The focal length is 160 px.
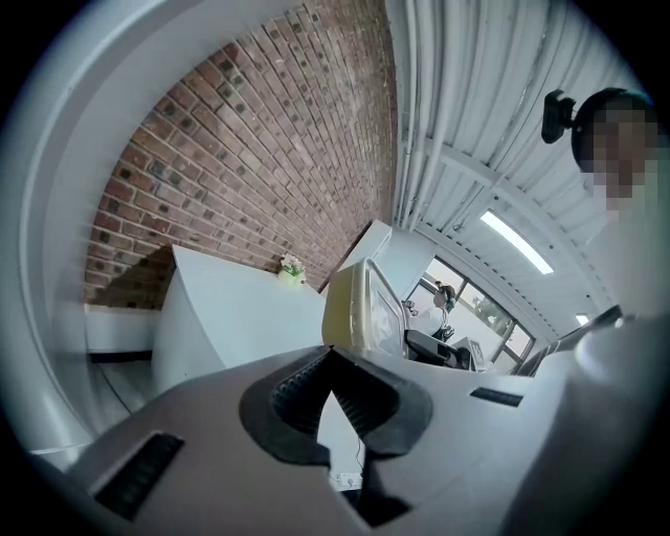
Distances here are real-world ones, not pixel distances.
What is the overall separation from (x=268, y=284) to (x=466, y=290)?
360.3 centimetres

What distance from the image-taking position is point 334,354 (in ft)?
0.320

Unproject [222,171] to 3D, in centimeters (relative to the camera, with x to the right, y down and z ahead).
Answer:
(-41.5, -36.4, 46.4)

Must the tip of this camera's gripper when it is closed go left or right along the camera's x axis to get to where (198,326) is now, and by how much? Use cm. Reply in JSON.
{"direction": "left", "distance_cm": 32.0}

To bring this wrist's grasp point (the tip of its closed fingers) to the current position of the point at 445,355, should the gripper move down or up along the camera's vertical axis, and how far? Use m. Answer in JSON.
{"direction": "down", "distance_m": 0.078}

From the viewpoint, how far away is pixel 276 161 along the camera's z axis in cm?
61.4

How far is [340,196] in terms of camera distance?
1.175m

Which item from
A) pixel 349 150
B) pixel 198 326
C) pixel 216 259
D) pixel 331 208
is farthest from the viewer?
pixel 331 208

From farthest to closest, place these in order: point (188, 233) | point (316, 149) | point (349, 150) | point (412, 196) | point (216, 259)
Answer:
point (412, 196), point (349, 150), point (316, 149), point (216, 259), point (188, 233)

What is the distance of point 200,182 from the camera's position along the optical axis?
424mm

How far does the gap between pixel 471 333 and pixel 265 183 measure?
4.048 m

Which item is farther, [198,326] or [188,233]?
[188,233]

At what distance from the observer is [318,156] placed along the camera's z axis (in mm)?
770

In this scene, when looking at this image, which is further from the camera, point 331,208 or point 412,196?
point 412,196

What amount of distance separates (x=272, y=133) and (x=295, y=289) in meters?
0.905

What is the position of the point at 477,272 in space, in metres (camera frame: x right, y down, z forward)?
(2.884, 0.085, 2.523)

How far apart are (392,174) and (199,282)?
2057 mm

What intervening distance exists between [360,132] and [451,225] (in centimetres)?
235.7

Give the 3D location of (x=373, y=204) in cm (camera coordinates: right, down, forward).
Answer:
(46.9, -76.0, 177.5)

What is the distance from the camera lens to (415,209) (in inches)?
85.70

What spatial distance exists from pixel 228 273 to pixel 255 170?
1.505ft

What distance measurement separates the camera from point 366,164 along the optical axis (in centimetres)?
116.5

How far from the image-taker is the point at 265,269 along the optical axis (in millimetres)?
994

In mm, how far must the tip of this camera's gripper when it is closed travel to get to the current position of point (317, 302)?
1070

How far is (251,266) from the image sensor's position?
88.3 centimetres

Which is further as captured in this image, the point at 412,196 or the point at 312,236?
the point at 412,196

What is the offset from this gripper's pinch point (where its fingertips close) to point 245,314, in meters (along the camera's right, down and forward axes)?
(-0.293, 0.096, 0.354)
